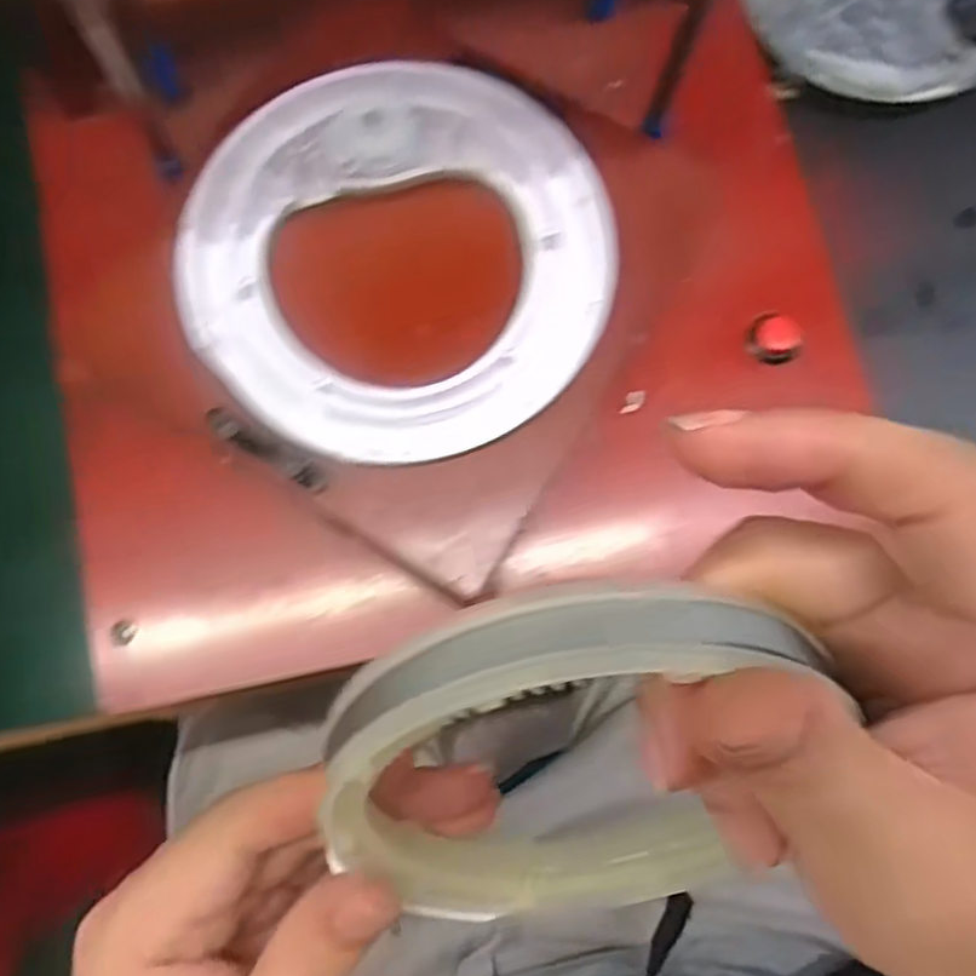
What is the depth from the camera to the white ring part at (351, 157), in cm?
25.6
